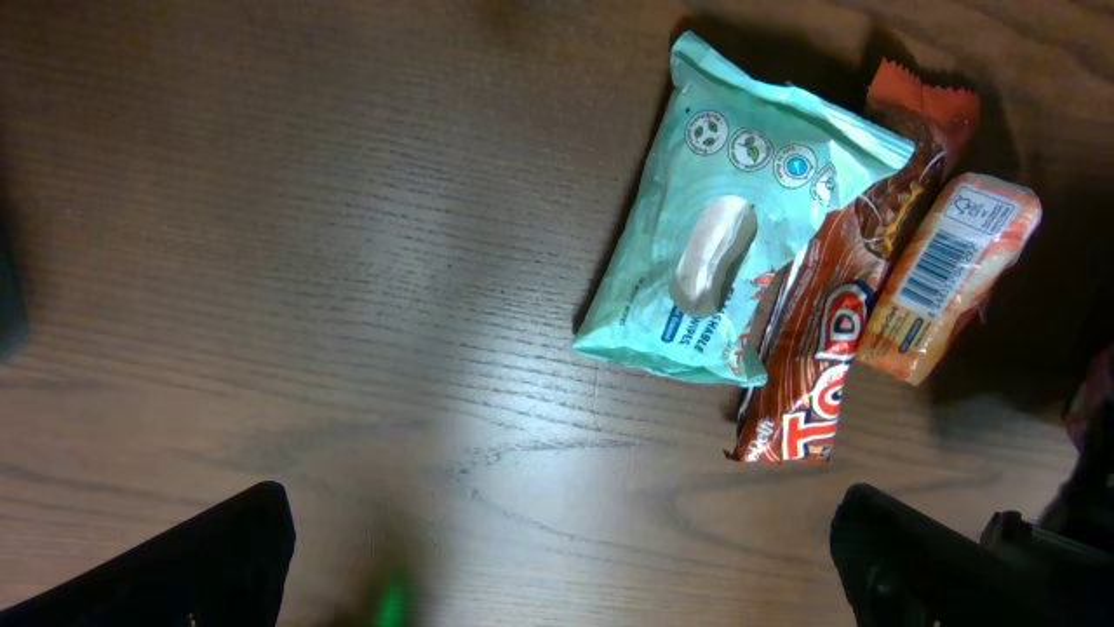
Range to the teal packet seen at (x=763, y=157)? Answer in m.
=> 0.179 metres
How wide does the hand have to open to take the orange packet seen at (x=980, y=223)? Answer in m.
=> 0.033 metres
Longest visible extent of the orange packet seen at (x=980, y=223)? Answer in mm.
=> 79 millimetres
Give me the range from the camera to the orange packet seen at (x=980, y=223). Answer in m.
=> 0.199 metres
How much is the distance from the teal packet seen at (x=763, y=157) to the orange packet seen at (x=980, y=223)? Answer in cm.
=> 8.9 centimetres
